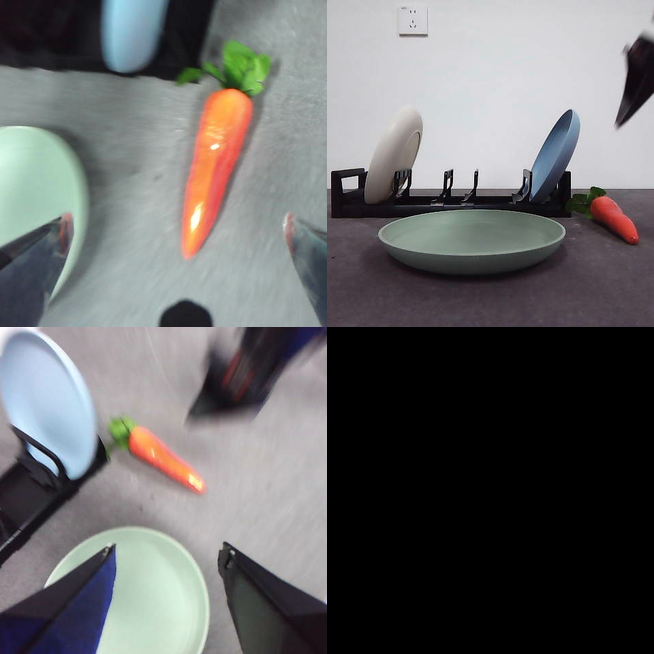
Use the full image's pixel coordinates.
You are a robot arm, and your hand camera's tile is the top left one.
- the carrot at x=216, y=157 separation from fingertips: 12 cm
